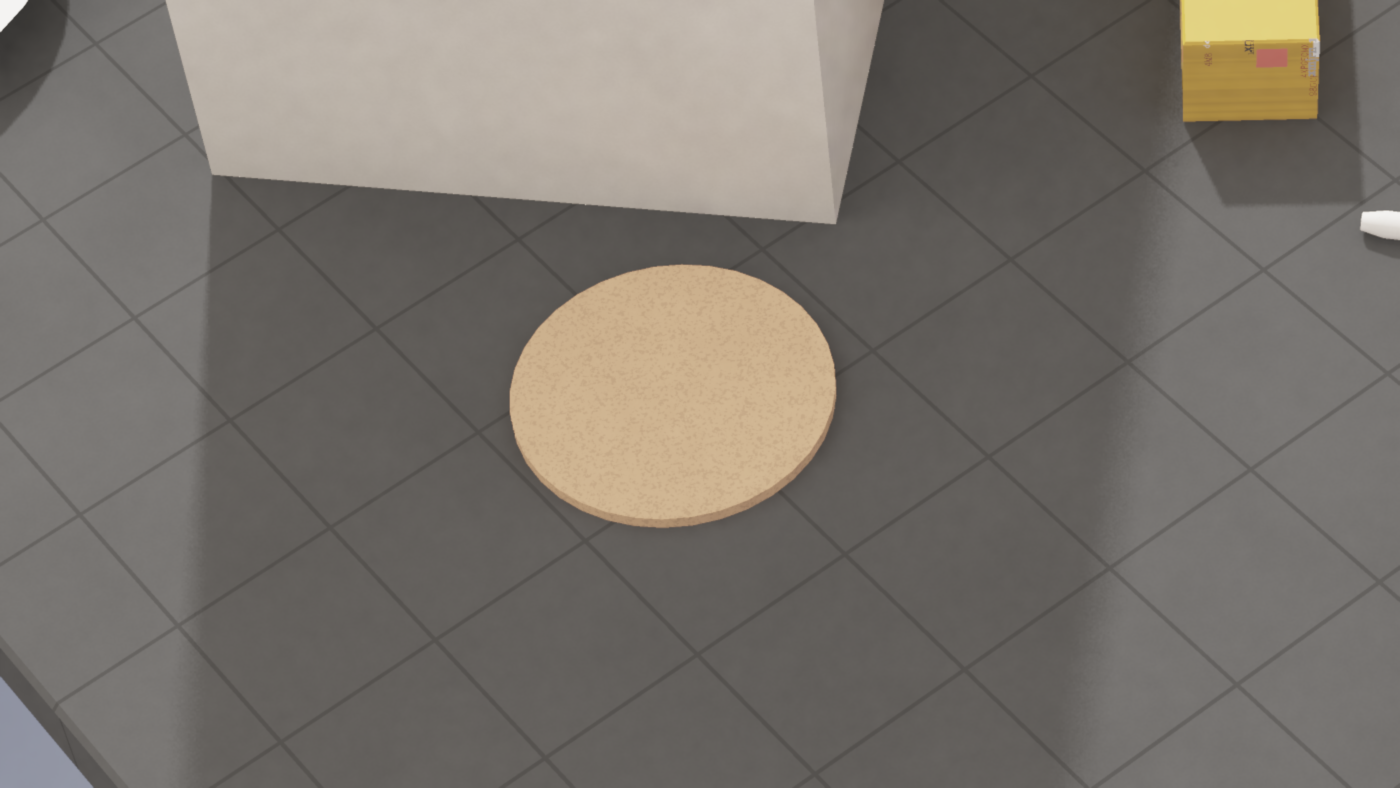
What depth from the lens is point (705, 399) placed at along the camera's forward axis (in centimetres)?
126.5

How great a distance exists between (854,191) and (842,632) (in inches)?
6.60

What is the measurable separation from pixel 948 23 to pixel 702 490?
202 mm

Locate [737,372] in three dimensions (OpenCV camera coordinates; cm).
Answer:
(1.1, -0.6, 127.0)

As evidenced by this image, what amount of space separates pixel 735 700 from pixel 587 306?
0.15 m

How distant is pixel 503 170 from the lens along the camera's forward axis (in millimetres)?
1318

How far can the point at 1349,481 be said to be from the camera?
1229mm

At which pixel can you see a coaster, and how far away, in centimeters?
[673, 396], 126.7 centimeters

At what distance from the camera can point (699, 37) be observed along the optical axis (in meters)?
1.25

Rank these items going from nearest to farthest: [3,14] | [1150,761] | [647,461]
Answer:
1. [1150,761]
2. [647,461]
3. [3,14]

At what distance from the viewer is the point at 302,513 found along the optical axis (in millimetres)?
1257

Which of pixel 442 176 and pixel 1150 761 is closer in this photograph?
pixel 1150 761

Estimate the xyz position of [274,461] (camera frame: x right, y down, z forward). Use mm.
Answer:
(-127, 20, 1270)

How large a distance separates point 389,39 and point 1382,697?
0.35 m

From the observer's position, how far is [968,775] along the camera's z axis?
3.863 ft

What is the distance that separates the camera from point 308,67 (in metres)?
1.30

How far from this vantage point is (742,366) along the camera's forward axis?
1272 millimetres

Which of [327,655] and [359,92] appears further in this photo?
[359,92]
